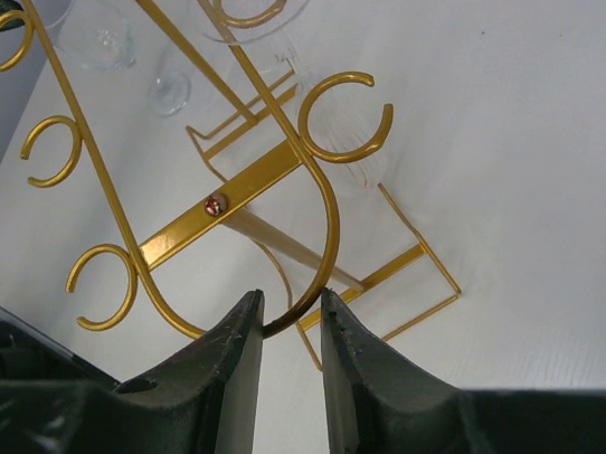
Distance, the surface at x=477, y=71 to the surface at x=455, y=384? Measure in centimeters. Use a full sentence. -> The surface at x=455, y=384 lies at a distance from the surface at x=477, y=71 of about 33.4 centimeters.
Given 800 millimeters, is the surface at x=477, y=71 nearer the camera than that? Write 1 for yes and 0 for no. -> 1
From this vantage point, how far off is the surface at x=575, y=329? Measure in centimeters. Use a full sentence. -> From the viewpoint of this photo, the surface at x=575, y=329 is 39.9 centimeters away.
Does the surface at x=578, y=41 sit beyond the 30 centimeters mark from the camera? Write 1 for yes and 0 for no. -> 1
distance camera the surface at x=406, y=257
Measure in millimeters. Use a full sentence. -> The range from the camera to the surface at x=406, y=257 is 465 millimeters.
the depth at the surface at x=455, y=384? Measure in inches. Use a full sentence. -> Looking through the camera, the surface at x=455, y=384 is about 16.6 inches away.
